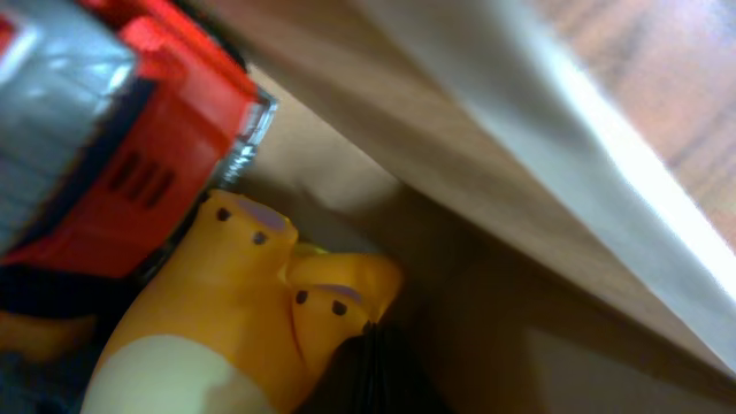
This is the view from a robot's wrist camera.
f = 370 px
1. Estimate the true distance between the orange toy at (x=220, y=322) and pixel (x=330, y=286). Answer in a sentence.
Going straight from the orange toy at (x=220, y=322) to pixel (x=330, y=286) covers 2.4 centimeters.
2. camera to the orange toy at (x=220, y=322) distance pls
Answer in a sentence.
The estimated depth of the orange toy at (x=220, y=322) from the camera is 7.8 centimeters.
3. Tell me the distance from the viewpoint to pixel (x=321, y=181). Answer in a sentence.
From where the picture was taken, pixel (x=321, y=181) is about 12.5 centimeters away.
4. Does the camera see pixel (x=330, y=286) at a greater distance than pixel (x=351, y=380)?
Yes.
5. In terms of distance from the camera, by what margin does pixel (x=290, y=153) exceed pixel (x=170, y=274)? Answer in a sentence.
Measured from the camera, pixel (x=290, y=153) sits behind pixel (x=170, y=274) by 3.8 centimeters.
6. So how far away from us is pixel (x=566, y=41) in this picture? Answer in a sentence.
Pixel (x=566, y=41) sits 14.0 centimeters from the camera.
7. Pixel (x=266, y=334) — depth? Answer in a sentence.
The range from the camera to pixel (x=266, y=334) is 7.8 centimeters.
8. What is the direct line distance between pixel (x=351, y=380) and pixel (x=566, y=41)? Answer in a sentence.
The direct distance between pixel (x=351, y=380) and pixel (x=566, y=41) works out to 14.2 centimeters.
